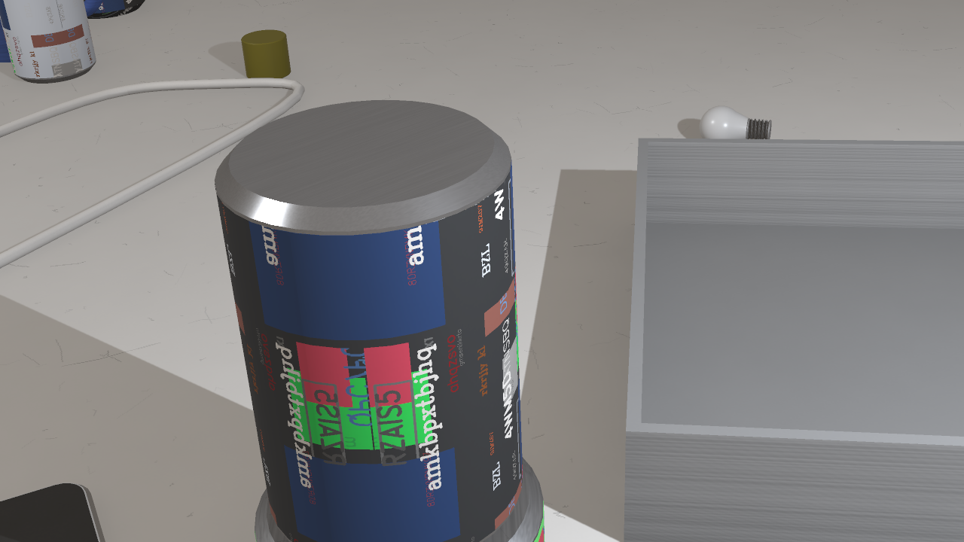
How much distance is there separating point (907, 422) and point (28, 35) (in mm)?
591

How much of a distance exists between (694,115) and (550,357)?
10.31 inches

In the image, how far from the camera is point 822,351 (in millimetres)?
462

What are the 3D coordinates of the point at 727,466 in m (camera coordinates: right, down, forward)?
(0.074, 0.059, 0.358)

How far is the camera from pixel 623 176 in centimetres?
61.6

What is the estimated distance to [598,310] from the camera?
0.502 m

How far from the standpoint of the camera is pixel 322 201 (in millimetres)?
272

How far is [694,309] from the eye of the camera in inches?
19.44

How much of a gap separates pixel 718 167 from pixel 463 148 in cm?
27.5

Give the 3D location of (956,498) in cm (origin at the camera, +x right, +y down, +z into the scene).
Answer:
(14.0, 6.7, 35.3)

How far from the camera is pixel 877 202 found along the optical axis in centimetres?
54.3

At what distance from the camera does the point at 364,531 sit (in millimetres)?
310

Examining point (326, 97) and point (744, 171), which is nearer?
point (744, 171)

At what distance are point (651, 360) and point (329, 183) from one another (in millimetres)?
216

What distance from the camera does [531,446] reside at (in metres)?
0.424

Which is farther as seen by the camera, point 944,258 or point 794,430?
point 944,258

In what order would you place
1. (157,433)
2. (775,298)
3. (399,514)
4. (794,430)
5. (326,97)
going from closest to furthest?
1. (399,514)
2. (794,430)
3. (157,433)
4. (775,298)
5. (326,97)
